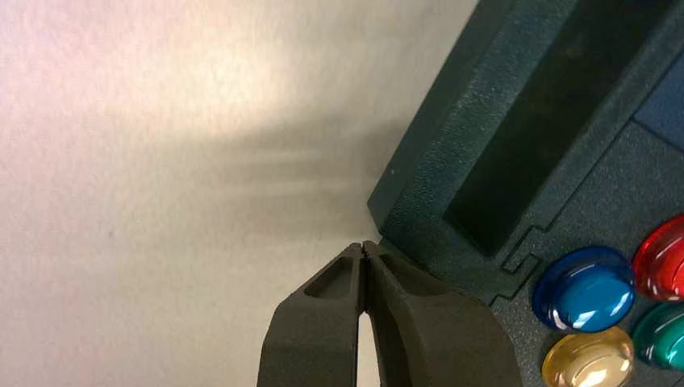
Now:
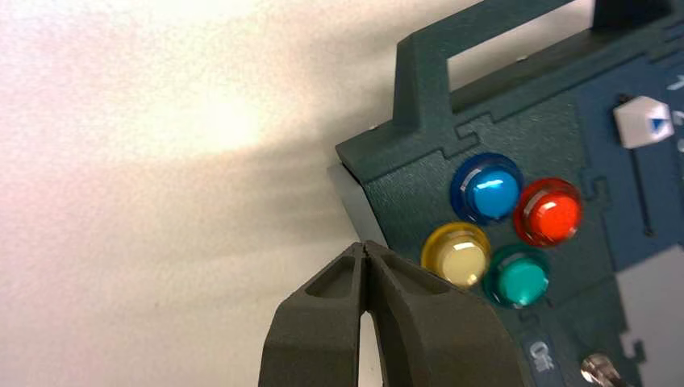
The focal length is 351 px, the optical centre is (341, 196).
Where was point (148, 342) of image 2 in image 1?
[63, 286]
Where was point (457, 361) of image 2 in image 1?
on the gripper
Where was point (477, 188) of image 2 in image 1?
moved
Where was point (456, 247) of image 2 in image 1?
moved
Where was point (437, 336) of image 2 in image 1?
on the gripper
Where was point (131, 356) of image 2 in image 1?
[40, 303]
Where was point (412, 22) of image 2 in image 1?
out of view
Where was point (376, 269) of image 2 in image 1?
on the gripper
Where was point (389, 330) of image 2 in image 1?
on the gripper
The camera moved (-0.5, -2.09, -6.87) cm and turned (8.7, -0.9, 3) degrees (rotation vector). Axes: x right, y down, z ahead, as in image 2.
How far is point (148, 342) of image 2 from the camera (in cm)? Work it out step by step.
In image 1: (63, 286)
Lens distortion: small
Corrected for the turn = (63, 286) rotated by (-8.7, 0.9, -3) degrees = (63, 359)
Parallax in x = 63 - 148 = -85 px
Pixels from centre = 63 - 341 = -278 px
Depth = (focal length · move right - pixels from centre · move ahead) / parallax = (351 · (-0.5) - (-278) · (-6.87)) / (-85) = (-175.5 - 1909.86) / (-85) = -2085.36 / (-85) = 24.5 cm
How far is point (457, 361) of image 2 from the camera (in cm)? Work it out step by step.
In image 1: it moves with the camera, so can't triangulate
Estimated depth ≈ 6.9 cm
